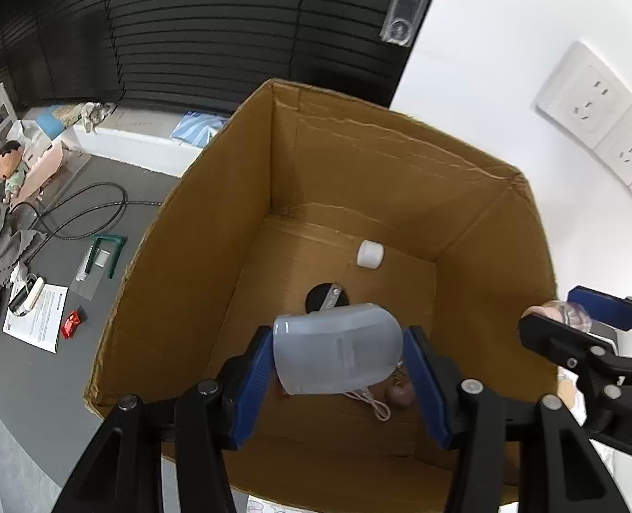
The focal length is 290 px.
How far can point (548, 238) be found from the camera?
0.302 m

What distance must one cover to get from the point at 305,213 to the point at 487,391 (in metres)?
0.353

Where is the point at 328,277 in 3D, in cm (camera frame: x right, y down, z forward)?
(1.6, 2.7, 37.4)

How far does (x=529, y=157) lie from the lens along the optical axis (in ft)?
0.732

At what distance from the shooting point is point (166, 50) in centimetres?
27.1

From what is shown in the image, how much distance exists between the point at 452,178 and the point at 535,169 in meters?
0.100

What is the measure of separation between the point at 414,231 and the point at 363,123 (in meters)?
0.173

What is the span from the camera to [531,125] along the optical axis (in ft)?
0.639

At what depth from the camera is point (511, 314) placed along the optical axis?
204 millimetres

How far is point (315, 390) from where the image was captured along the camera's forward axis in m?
0.118

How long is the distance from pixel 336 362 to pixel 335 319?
1.9 cm

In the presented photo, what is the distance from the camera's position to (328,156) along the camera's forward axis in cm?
30.7

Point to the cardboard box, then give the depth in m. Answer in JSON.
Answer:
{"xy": [472, 160], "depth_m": 0.244}

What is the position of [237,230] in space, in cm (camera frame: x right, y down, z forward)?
(-8.5, -2.8, 30.1)

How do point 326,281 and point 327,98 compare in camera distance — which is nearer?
point 327,98

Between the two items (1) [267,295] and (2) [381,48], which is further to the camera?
(1) [267,295]

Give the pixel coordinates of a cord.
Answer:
(368, 398)

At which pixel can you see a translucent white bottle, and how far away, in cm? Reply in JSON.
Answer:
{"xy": [338, 350], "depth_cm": 11.6}

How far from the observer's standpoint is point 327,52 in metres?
0.246

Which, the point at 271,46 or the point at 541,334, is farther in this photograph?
the point at 271,46
